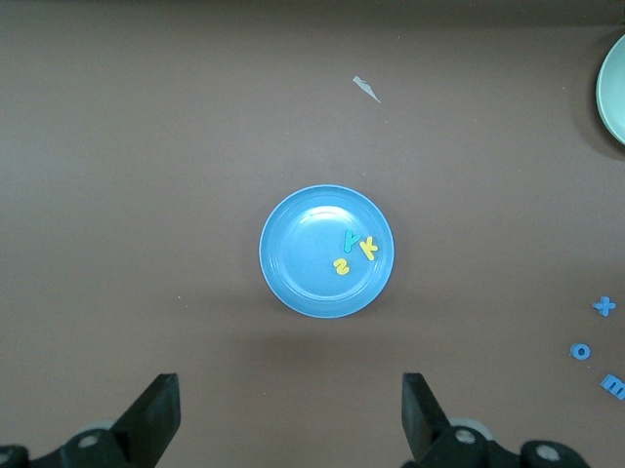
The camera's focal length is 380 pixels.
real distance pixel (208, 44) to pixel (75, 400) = 59.7 cm.
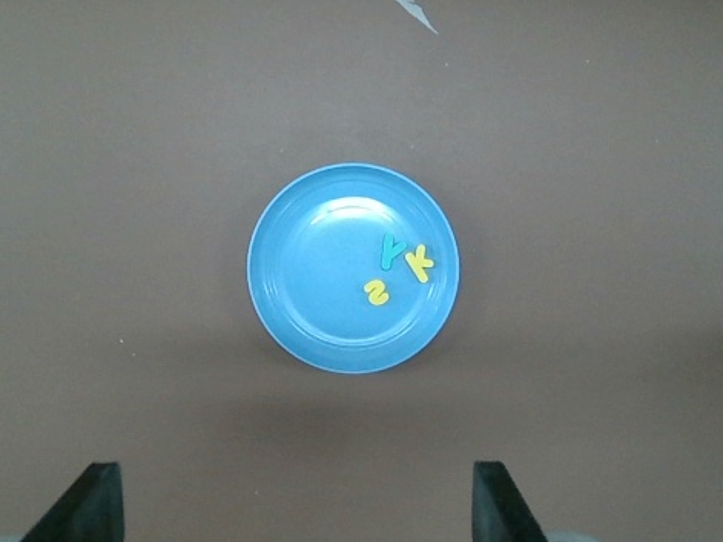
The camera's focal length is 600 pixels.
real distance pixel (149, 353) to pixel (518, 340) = 36.3 cm.
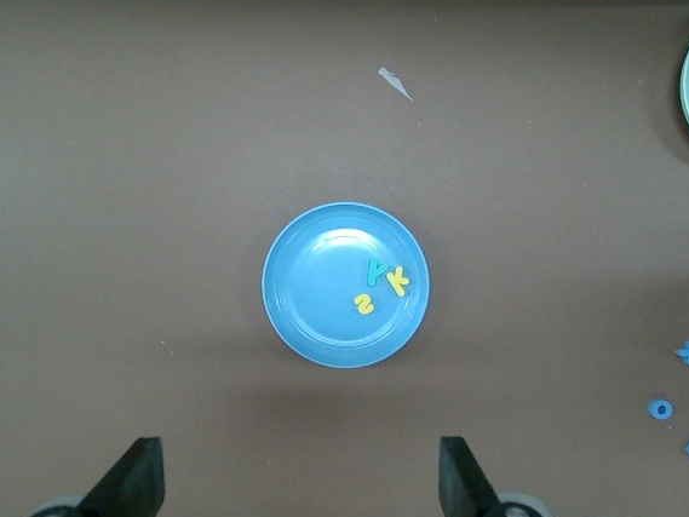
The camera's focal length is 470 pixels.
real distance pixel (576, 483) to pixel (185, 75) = 70.6 cm.
